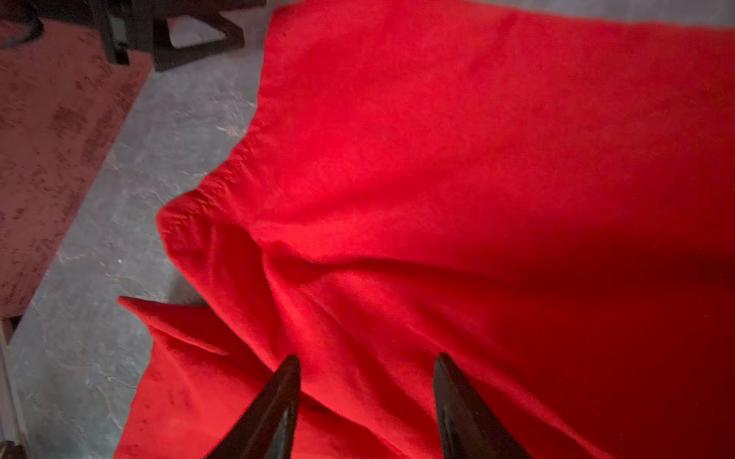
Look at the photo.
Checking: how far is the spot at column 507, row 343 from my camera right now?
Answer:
The z-distance from the camera to the spot at column 507, row 343 is 5.0 inches.
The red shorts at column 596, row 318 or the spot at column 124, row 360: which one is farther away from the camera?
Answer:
Of the red shorts at column 596, row 318 and the spot at column 124, row 360, the more distant from the viewpoint is the spot at column 124, row 360.
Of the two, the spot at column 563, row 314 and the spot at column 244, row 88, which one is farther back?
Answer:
Of the spot at column 563, row 314 and the spot at column 244, row 88, the one with the larger depth is the spot at column 244, row 88.
